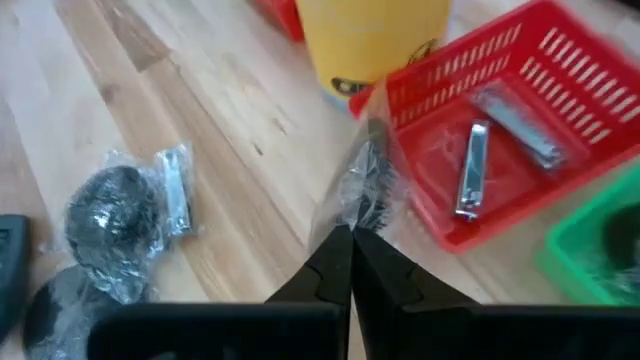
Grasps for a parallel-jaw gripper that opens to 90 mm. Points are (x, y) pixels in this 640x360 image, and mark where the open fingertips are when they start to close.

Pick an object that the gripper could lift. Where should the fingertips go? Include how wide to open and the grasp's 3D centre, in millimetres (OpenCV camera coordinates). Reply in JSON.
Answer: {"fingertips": [[447, 163], [500, 176]], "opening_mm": 36, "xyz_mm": [109, -9, 229]}

